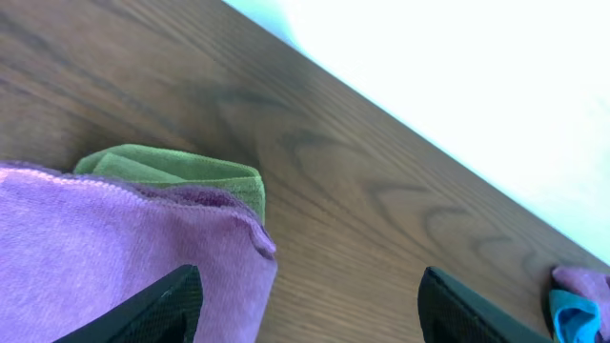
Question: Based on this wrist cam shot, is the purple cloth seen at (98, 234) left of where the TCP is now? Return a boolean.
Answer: True

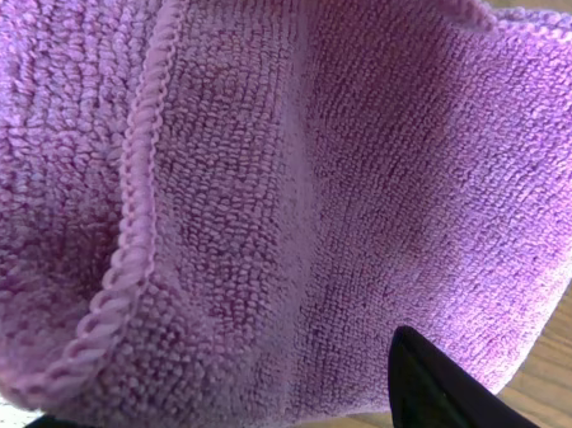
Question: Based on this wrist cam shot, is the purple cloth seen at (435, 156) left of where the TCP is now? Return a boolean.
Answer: False

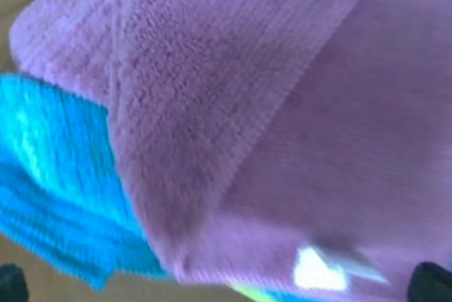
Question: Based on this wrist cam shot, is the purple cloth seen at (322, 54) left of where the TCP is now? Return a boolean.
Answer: False

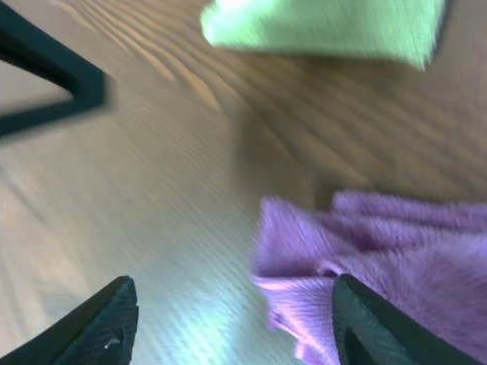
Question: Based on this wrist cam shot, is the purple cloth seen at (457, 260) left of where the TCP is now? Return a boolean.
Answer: False

